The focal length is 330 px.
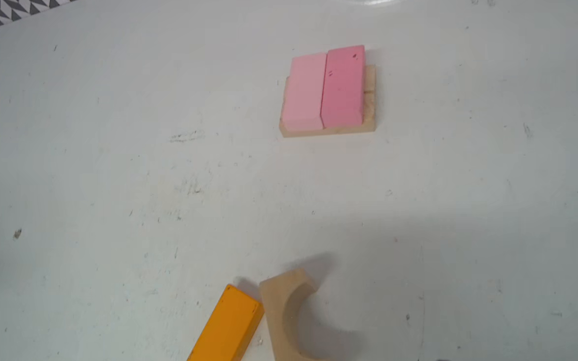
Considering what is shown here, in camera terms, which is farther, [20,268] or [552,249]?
[20,268]

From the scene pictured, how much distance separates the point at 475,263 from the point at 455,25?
185mm

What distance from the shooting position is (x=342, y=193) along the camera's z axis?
241 millimetres

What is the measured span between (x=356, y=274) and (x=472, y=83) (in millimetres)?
157

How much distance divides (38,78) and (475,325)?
593mm

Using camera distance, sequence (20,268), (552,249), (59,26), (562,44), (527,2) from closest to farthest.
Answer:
(552,249)
(562,44)
(527,2)
(20,268)
(59,26)

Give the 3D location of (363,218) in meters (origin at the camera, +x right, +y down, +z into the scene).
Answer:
(0.051, 0.025, 0.227)

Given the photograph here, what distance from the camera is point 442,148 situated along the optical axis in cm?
23.3

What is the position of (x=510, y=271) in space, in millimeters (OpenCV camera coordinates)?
(123, 48, 188)

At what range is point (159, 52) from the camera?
1.315 feet

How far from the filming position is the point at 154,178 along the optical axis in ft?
1.009

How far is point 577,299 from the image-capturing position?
173mm

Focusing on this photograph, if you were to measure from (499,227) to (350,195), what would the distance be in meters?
0.089

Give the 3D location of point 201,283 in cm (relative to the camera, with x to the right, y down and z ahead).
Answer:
(-6.6, 7.5, 24.2)

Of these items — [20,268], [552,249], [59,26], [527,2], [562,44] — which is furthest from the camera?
[59,26]

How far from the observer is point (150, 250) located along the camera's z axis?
10.66 inches

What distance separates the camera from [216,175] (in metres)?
0.286

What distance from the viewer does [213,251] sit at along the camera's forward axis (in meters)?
0.252

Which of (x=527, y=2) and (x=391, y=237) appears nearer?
(x=391, y=237)

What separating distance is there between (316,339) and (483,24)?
255mm

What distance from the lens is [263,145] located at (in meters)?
0.284

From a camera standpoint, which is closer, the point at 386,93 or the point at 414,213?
the point at 414,213

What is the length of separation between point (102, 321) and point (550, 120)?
13.80 inches
